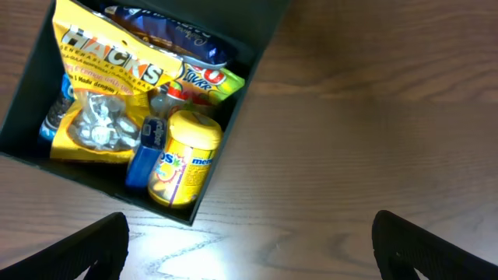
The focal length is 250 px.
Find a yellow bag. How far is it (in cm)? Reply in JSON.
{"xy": [113, 74], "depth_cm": 24.1}
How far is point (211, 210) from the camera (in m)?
0.33
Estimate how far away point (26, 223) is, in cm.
30.8
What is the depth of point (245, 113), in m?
0.32
